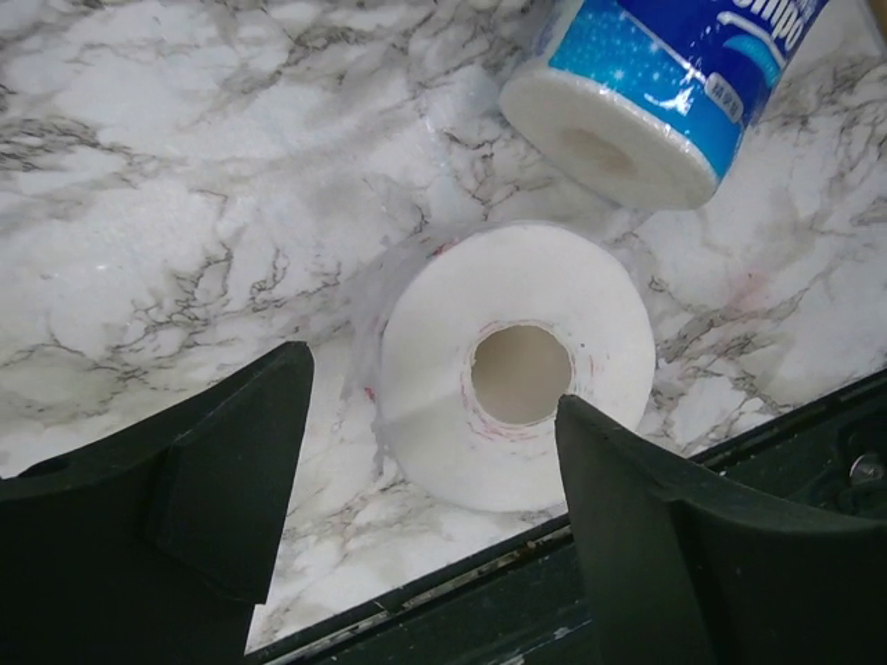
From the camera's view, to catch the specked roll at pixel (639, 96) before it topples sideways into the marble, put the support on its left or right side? Left.
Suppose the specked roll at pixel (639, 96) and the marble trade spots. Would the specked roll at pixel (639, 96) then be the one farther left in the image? Yes.
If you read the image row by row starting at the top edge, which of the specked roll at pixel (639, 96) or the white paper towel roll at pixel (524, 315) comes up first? The specked roll.
